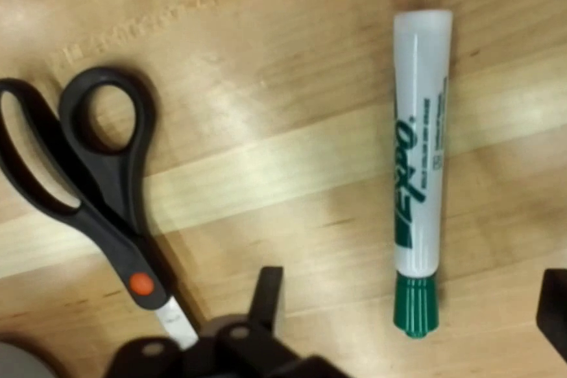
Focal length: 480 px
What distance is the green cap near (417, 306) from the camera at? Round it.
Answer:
~19cm.
